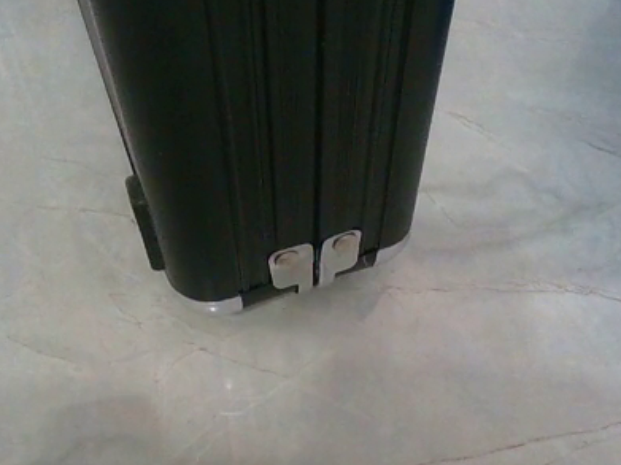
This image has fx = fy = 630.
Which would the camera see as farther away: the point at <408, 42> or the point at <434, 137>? The point at <434, 137>.
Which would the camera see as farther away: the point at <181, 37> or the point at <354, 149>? The point at <354, 149>.
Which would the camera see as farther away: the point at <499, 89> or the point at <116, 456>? The point at <499, 89>.
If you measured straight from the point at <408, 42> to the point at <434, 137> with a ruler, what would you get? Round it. 11cm.
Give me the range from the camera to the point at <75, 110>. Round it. 23cm.
